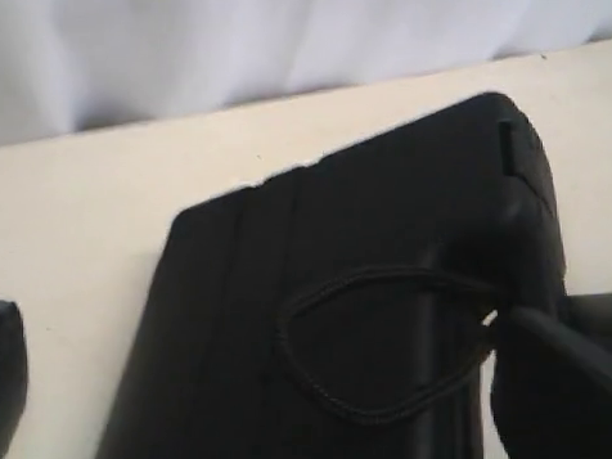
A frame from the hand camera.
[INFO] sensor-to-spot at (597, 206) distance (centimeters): 57
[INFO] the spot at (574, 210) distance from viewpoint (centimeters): 56
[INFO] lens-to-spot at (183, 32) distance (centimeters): 44
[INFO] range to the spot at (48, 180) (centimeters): 43
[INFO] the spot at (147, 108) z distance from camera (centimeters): 48
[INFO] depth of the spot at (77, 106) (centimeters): 45
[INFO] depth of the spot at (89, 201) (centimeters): 43
